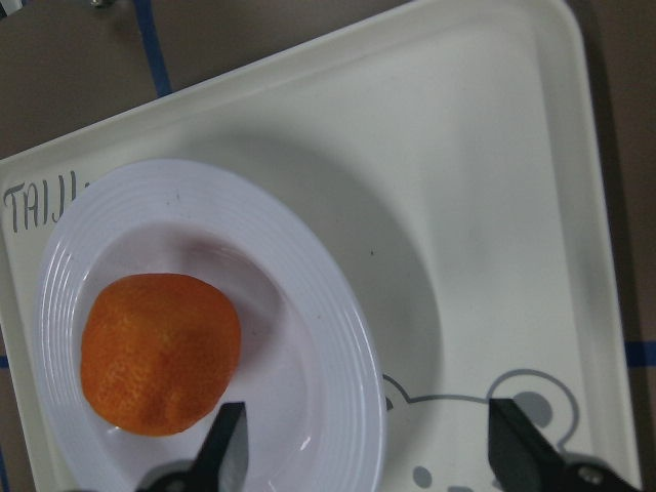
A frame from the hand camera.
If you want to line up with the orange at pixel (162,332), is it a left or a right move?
left
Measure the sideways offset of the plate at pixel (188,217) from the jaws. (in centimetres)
left: 8.0
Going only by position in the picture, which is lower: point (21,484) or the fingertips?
point (21,484)
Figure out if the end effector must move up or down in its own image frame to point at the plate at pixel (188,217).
up
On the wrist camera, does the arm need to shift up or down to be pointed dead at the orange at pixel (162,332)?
up
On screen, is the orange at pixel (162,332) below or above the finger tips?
above
